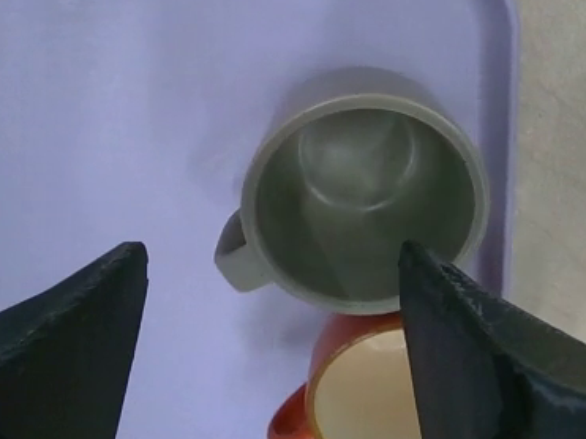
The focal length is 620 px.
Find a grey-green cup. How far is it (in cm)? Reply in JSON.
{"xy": [364, 169], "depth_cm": 21.6}
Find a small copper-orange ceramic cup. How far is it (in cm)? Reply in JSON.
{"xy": [353, 414], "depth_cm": 19.4}
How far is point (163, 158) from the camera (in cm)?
22.0
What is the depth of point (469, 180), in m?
0.167
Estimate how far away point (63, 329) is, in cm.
9.5
